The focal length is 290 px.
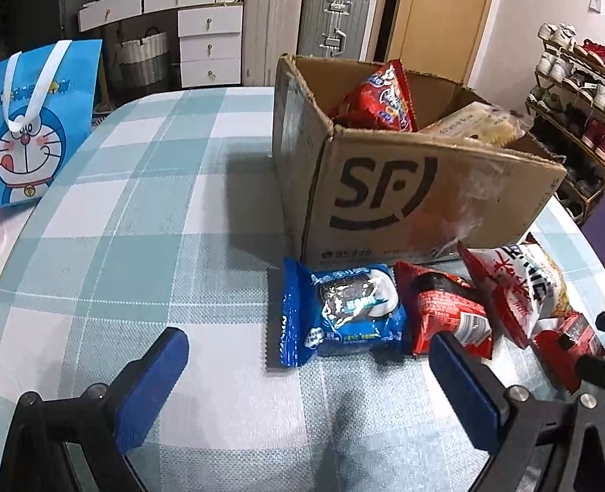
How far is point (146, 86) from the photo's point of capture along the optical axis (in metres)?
1.70

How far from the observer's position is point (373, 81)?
0.27 metres

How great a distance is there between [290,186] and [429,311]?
0.502 feet

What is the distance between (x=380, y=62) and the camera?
7.126 feet

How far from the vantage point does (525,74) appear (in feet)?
5.50

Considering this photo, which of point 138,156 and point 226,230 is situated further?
point 138,156

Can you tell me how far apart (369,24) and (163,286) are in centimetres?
281.6

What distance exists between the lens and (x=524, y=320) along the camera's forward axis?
0.17m

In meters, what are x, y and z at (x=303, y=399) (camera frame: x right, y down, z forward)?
(0.001, 0.104, 0.176)

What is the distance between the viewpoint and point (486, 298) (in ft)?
0.68

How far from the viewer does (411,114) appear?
0.30 metres

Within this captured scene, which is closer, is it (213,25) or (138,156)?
(138,156)

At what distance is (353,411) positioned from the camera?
0.17 m

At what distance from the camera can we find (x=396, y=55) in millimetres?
2058

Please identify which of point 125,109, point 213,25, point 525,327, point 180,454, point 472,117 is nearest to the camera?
point 180,454

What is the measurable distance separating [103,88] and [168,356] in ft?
8.93

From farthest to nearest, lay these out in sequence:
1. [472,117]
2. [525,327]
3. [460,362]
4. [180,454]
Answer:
[472,117] → [525,327] → [180,454] → [460,362]

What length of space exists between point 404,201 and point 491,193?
8.4 centimetres

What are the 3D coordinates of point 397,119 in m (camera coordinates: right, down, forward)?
(0.097, -0.131, 0.267)

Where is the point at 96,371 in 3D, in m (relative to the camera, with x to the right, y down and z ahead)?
(-0.159, 0.096, 0.164)

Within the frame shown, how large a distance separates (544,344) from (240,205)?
0.35 m

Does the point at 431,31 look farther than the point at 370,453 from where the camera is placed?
Yes

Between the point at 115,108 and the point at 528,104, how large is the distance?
10.476ft
